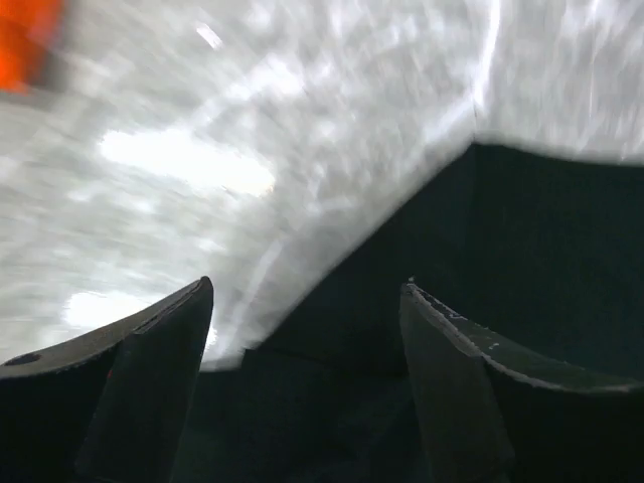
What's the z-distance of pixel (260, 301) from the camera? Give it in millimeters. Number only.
210
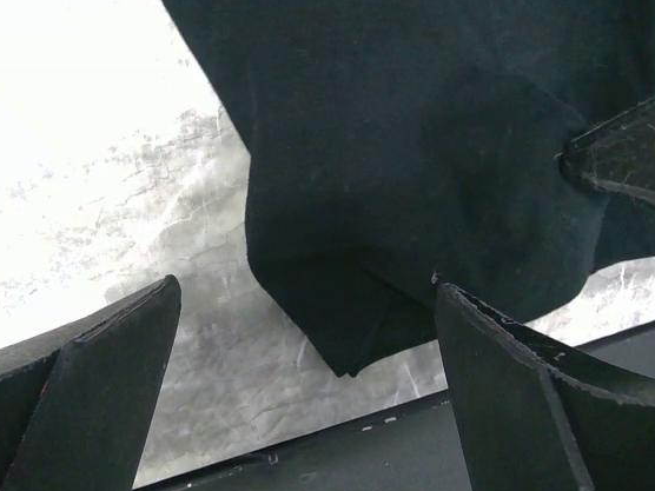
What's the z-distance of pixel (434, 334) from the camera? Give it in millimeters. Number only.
195
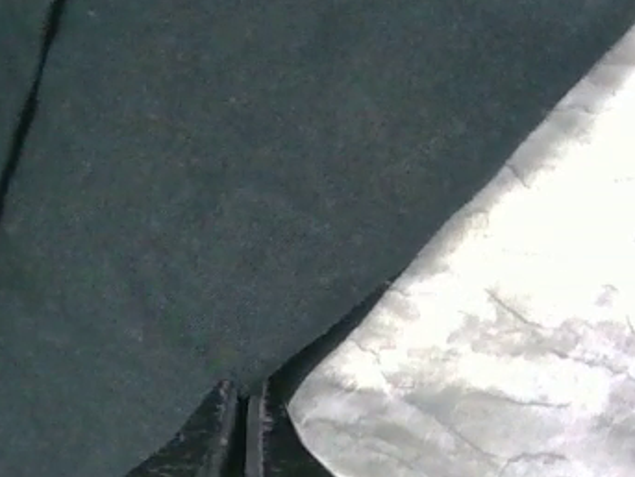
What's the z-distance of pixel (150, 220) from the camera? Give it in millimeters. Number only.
140
